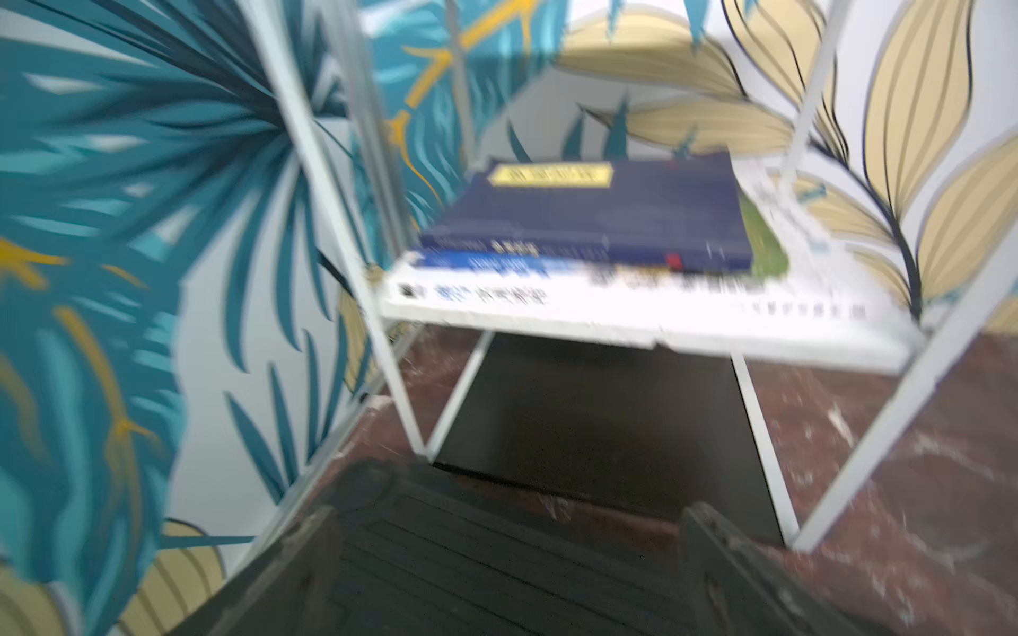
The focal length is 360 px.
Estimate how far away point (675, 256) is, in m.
0.182
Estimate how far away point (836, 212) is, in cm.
39.8
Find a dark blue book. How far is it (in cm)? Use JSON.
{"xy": [638, 213], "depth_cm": 21.2}
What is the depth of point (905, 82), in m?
0.332
